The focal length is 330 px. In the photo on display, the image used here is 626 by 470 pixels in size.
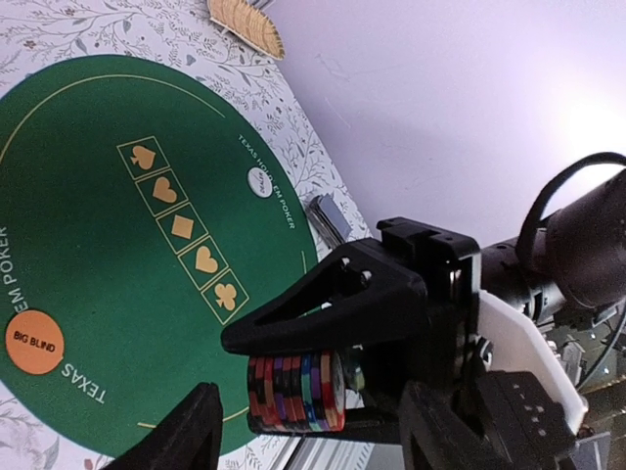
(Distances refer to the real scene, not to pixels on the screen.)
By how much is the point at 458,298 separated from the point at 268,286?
1.062 ft

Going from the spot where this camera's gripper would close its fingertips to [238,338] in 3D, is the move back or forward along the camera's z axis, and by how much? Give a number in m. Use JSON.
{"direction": "forward", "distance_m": 0.026}

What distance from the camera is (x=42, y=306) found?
19.9 centimetres

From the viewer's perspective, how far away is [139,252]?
0.293m

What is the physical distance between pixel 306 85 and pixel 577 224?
0.716 meters

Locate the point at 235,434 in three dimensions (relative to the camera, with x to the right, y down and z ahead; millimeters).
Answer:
(-77, 210, 296)

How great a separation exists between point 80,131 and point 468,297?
35.4 cm

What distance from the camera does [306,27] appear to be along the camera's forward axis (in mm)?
681

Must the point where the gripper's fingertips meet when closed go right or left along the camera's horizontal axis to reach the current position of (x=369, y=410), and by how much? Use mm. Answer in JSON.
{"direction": "right", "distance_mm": 26}

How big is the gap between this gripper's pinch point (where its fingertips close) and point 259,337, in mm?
33

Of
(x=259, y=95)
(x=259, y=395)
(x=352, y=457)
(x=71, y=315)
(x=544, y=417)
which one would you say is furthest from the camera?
(x=259, y=95)

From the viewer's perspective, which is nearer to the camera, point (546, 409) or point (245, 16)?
point (546, 409)

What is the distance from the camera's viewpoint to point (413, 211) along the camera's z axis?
75.5 cm

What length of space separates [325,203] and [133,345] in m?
0.392

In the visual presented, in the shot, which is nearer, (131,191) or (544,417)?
(544,417)

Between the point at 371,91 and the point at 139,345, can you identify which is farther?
the point at 371,91

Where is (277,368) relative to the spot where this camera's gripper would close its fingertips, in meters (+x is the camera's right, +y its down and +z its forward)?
(-0.012, -0.002, 0.020)

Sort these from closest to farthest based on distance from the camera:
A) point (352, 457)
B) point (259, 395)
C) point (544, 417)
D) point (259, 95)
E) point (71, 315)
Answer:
point (544, 417) → point (259, 395) → point (71, 315) → point (352, 457) → point (259, 95)

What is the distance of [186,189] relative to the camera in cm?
36.8

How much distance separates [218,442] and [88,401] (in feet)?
0.641

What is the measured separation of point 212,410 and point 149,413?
214mm

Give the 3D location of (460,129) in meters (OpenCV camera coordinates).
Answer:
(0.319, -0.214, 0.641)

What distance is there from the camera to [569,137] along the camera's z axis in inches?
21.22

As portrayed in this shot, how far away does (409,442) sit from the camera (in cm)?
8.5

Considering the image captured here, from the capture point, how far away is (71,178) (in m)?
0.254

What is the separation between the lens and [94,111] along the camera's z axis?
0.292 meters

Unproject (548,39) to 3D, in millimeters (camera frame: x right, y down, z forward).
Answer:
(483, -387, 481)
